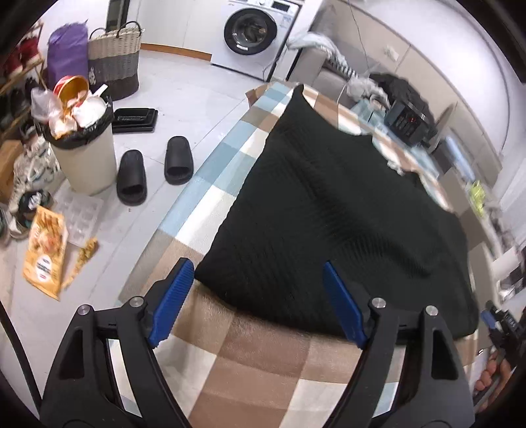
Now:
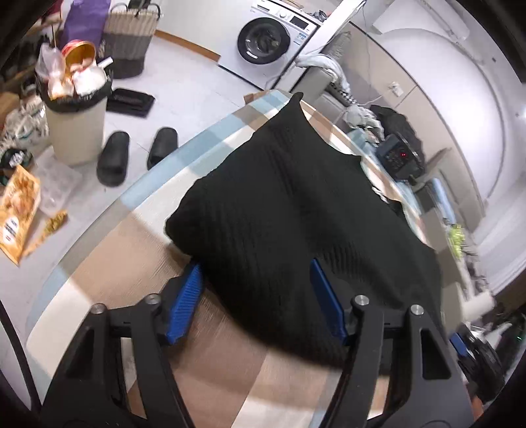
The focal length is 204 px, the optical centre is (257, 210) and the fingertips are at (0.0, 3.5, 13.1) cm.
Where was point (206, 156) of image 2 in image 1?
[228, 170]
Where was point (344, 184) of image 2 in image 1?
[360, 169]
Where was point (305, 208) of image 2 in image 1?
[327, 204]
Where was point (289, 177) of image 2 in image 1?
[309, 180]
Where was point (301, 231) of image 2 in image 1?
[326, 229]
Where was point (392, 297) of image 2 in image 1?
[418, 269]
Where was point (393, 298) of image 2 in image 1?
[419, 269]
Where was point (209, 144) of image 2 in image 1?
[227, 156]
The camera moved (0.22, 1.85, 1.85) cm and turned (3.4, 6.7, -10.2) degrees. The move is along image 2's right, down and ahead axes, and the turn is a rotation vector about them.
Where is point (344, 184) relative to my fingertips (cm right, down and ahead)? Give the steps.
Same point in image 1: (360, 169)
Lens distortion: significant, but it mostly cancels in the depth
Without the rotation = (360, 169) rotated by (-3.4, -6.7, 10.2) degrees = (335, 199)
Disparity in y = 199 − 184 = 15 px
Pixels from centre = 199 − 210 = -11 px
Depth = (focal length × move down − pixels from centre × move ahead) ÷ disparity = (204 × 1.85 − (-11) × 1.85) ÷ 15 = (377.4 − (-20.35)) ÷ 15 = 397.75 ÷ 15 = 26.5 cm
Right of the camera ≈ 12.3 cm
Down from the camera ≈ -3.7 cm
From the fingertips = (right, down, depth) − fingertips = (12.3, -3.7, 26.5) − (0.0, 3.5, 13.1) = (12.3, -7.2, 13.4) cm
Is that point where the fingertips would close? no
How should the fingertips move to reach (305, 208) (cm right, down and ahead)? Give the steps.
Same point in image 1: (327, 204)
Lens distortion: small
Without the rotation = (327, 204) rotated by (-3.4, -6.7, 10.2) degrees = (300, 226)
Disparity in y = 226 − 208 = 18 px
Pixels from centre = 226 − 210 = 16 px
Depth = (focal length × move down − pixels from centre × move ahead) ÷ disparity = (204 × 1.85 − 16 × 1.85) ÷ 18 = (377.4 − 29.6) ÷ 18 = 347.8 ÷ 18 = 19.3 cm
Right of the camera ≈ 4.7 cm
Down from the camera ≈ -0.2 cm
From the fingertips = (right, down, depth) − fingertips = (4.7, -0.2, 19.3) − (0.0, 3.5, 13.1) = (4.7, -3.7, 6.2) cm
Is that point where the fingertips would close? no
